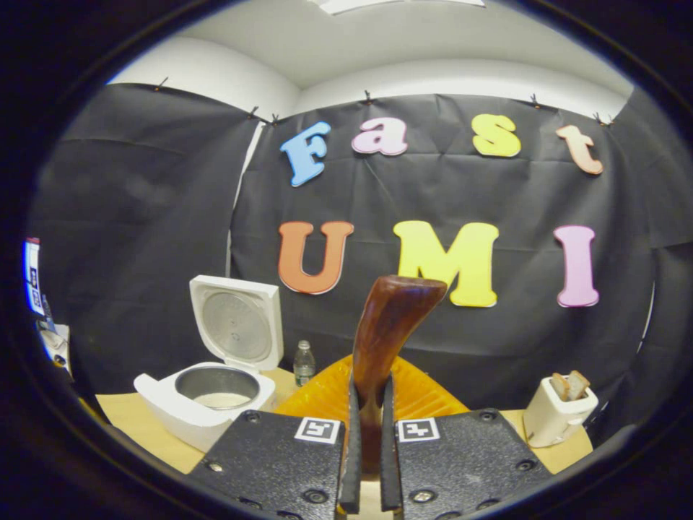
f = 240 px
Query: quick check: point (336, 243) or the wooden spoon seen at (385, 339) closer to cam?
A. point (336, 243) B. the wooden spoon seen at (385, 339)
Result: B
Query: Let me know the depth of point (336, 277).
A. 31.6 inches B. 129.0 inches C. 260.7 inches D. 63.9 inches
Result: A
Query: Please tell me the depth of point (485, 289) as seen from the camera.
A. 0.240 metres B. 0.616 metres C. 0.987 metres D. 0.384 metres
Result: B
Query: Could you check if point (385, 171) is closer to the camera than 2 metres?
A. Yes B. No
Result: A
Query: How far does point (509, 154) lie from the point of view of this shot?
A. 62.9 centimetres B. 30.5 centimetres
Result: A
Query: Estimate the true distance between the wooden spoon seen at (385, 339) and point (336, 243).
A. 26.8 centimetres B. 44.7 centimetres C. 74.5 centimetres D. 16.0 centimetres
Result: C
